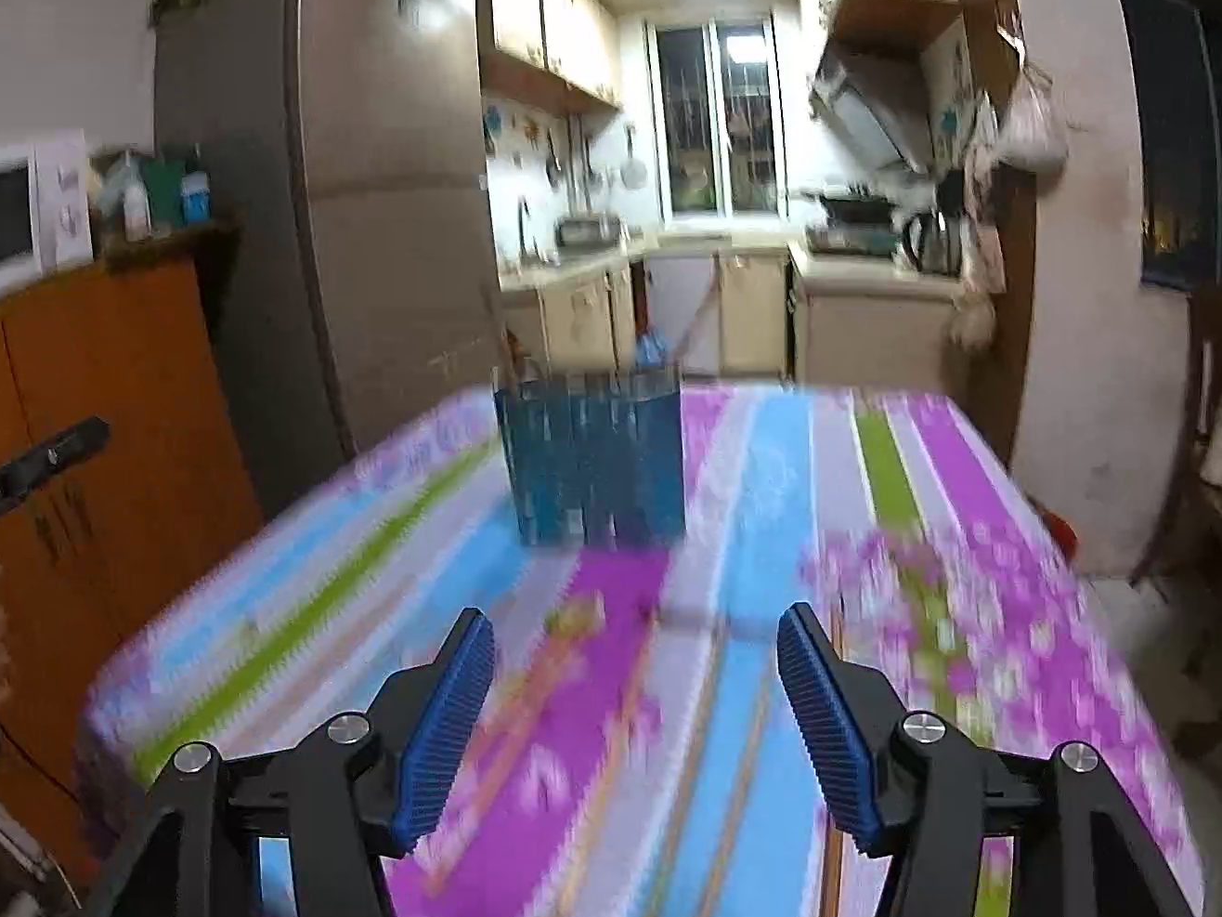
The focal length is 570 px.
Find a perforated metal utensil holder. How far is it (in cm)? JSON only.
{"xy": [591, 468], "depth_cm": 44.0}
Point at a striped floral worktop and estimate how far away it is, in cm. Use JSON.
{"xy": [933, 501], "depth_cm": 48.8}
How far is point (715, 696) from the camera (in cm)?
31.5
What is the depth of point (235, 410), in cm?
100.3
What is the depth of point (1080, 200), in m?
0.95
